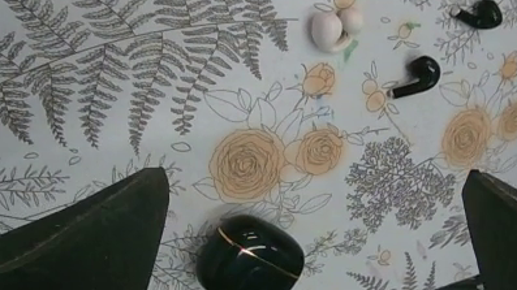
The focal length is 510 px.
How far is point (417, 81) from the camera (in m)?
0.296
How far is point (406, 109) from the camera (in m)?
0.298
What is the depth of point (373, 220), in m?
0.309
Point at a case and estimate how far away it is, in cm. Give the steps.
Location: (250, 262)
Opposite edges: (206, 239), (292, 288)
Size in pixels = √((292 - 206)² + (288 - 239)²) = 99 px
Real size ≈ 5.2 cm
Distance from the camera = focal length × real size / size in pixels = 510 × 5.2 / 99 = 26.8 cm
